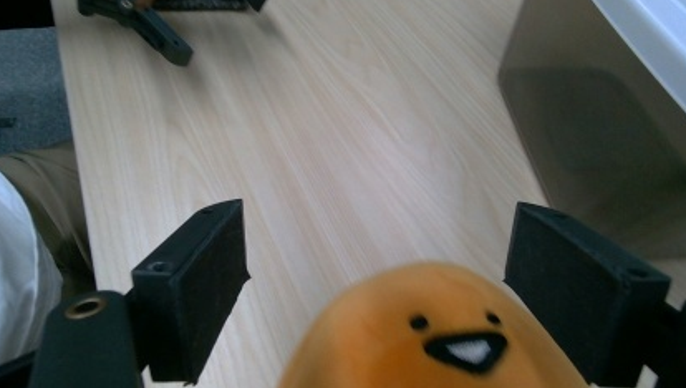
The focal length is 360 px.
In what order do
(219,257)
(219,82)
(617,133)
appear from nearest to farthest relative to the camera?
(219,257) → (617,133) → (219,82)

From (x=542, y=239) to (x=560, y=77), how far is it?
0.641 ft

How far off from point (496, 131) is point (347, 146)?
12.5 centimetres

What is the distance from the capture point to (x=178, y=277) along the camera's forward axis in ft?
0.207

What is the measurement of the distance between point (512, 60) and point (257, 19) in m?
0.245

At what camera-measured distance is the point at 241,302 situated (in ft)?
0.693

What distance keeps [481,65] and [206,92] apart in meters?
0.252

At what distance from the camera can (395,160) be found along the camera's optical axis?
27.4 cm

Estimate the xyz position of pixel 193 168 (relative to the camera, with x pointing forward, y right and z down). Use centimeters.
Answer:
(26.0, -10.9, -1.9)

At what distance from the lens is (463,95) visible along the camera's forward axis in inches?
12.48

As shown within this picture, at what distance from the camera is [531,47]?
266 millimetres

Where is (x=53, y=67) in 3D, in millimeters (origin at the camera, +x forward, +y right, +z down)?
(1260, -1023, -449)

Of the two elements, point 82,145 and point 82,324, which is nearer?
point 82,324

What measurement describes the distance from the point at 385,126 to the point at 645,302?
241 millimetres

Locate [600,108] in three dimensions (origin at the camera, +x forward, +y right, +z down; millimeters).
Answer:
(200, 144, -48)

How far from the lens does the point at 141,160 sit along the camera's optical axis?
0.262 meters

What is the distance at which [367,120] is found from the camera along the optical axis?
295 mm

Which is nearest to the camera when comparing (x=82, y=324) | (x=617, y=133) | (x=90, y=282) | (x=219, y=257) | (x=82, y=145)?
(x=82, y=324)

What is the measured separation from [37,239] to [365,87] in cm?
31.1

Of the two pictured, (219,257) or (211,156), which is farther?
(211,156)

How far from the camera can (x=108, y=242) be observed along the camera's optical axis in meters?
0.227

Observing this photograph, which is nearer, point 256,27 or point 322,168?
point 322,168

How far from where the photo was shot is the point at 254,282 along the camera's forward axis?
0.715 feet
